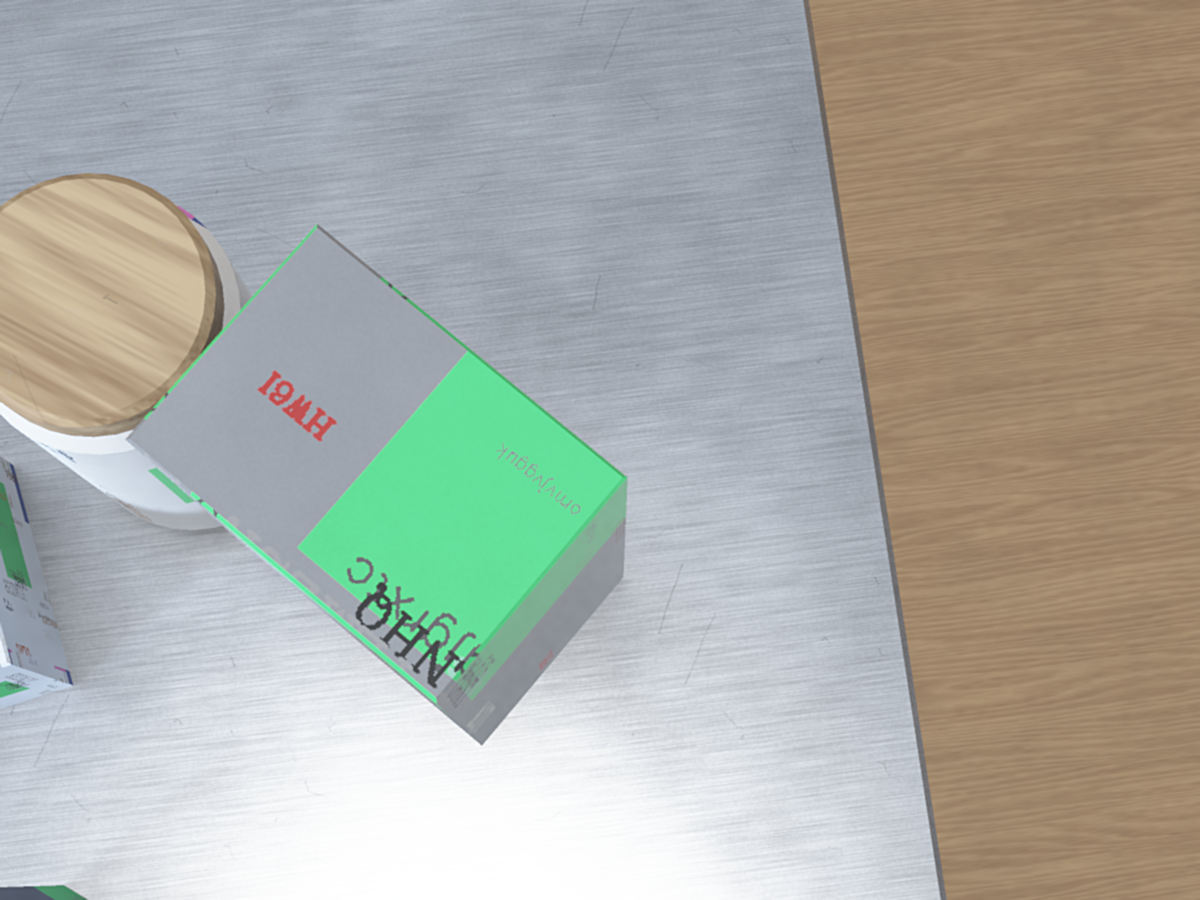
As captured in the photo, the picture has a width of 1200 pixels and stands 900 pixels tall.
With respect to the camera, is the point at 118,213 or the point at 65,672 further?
the point at 65,672

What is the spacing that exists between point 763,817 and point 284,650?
0.142 m

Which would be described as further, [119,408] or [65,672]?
[65,672]

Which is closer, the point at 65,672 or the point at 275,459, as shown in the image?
the point at 275,459

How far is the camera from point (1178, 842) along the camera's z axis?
4.062 ft

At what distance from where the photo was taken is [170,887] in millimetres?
589

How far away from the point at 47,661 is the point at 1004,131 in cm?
88.3

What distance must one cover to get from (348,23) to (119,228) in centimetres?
17.7

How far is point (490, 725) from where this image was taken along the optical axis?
0.574 metres

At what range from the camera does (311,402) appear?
0.453m

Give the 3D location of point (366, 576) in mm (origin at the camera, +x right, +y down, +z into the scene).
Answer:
(-49, 26, 445)

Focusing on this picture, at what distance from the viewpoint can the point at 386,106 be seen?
632mm

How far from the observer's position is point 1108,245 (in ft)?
4.289

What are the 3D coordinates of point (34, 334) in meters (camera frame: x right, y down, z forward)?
(-0.126, -0.026, 0.476)

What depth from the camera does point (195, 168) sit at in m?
0.628

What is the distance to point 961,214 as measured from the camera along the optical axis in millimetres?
1312

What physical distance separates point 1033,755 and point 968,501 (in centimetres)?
15.4
